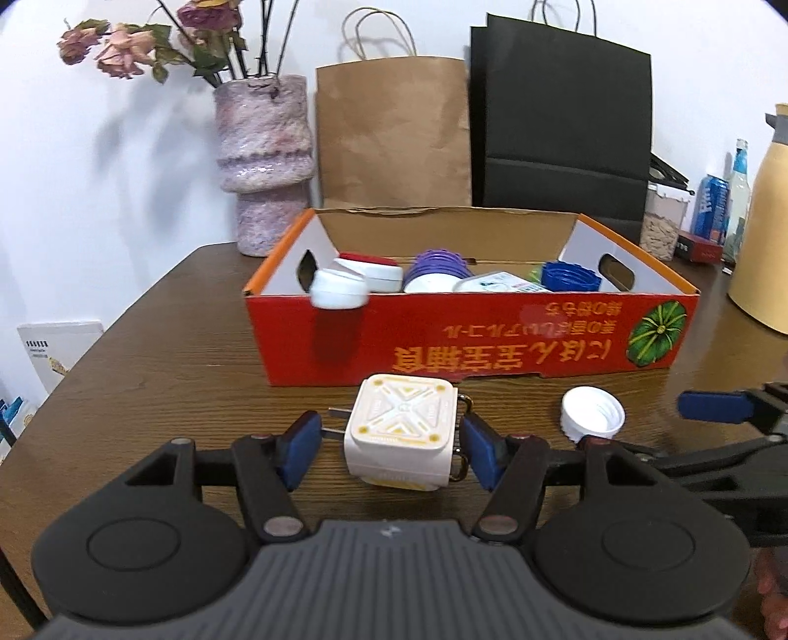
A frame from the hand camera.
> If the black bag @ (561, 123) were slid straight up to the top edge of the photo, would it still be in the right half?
Yes.
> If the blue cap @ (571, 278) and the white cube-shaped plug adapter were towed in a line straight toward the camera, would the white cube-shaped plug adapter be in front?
Yes.
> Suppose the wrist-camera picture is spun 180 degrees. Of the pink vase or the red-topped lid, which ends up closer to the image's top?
The red-topped lid.
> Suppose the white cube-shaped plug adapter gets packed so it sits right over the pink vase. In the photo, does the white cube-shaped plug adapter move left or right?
Left.
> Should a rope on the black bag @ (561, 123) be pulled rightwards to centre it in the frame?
No.
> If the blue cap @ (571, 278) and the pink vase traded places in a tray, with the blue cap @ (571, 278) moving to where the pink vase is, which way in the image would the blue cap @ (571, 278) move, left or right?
Left.
